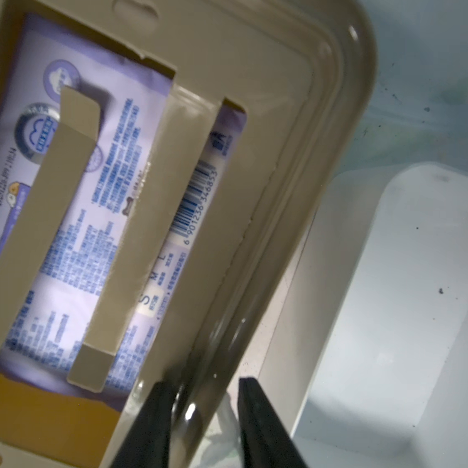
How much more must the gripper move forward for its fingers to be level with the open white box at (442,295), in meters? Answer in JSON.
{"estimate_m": 0.092}
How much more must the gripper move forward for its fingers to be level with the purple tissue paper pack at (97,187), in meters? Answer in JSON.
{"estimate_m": 0.030}
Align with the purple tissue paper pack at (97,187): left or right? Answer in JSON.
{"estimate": "left"}
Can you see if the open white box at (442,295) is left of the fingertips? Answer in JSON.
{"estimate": false}
